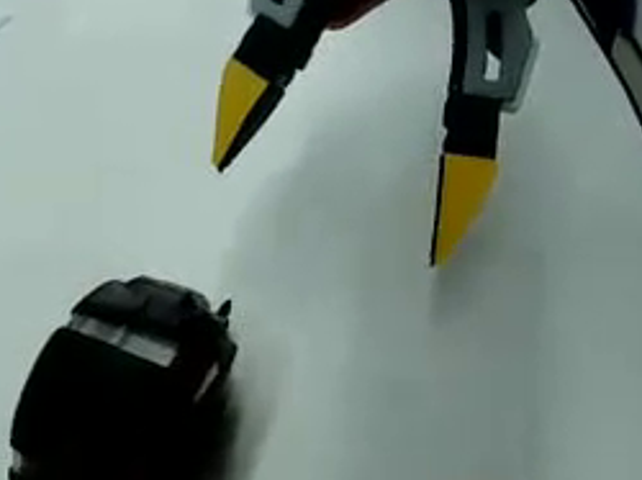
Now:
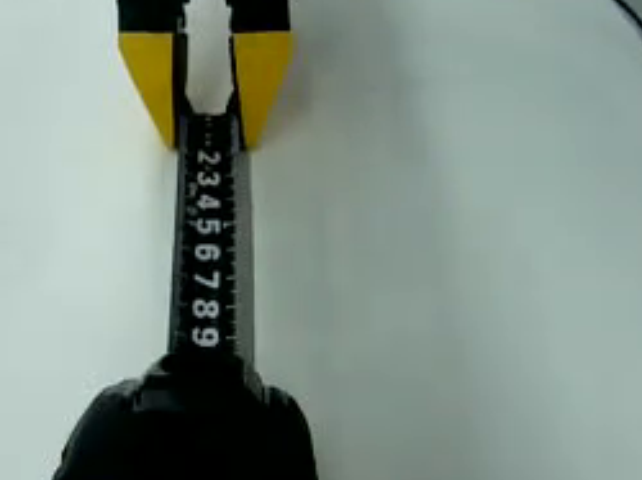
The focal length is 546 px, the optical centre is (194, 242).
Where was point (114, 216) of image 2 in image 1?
[180, 228]
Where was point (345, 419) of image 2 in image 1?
[284, 410]
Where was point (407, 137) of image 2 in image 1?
[416, 236]
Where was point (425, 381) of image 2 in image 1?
[354, 406]
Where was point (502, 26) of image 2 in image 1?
[542, 170]
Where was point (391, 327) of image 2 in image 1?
[344, 361]
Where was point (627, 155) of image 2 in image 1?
[611, 301]
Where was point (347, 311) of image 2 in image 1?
[316, 341]
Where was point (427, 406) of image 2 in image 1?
[348, 424]
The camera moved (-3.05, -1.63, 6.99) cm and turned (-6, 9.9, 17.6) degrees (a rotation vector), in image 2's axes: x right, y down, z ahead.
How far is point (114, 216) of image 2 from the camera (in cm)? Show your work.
Match in image 1: (180, 228)
Lens distortion: small
Without the rotation = (180, 228) rotated by (6, -9.9, -17.6) degrees = (73, 190)
Shift in x = 73 - 114 = -41 px
Pixels from centre = 73 - 194 = -121 px
Depth = (focal length × move right - pixels from centre × move ahead) / shift = (546 × (-3.05) - (-121) × 6.99) / (-41) = (-1665.3 - (-845.79)) / (-41) = -819.51 / (-41) = 20.0 cm
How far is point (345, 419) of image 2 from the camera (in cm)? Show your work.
Match in image 1: (284, 410)
Lens distortion: too large to triangulate
Depth by eye ≈ 15.4 cm
